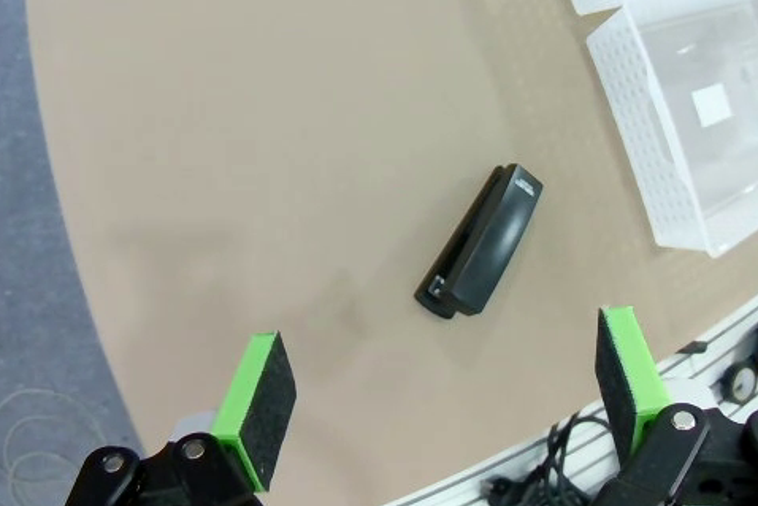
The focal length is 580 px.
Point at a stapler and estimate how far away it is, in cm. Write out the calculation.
Pixel: (482, 241)
Edges: (439, 316), (530, 174)
Size in the image = sqrt((530 - 439)**2 + (316 - 174)**2) = 169 px
Actual size ~ 12.0 cm
Depth = focal length * actual size / size in the image = 580 * 12.0 / 169 = 41.2 cm
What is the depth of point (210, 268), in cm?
37.4
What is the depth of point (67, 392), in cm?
106.9
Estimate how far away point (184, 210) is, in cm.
37.6
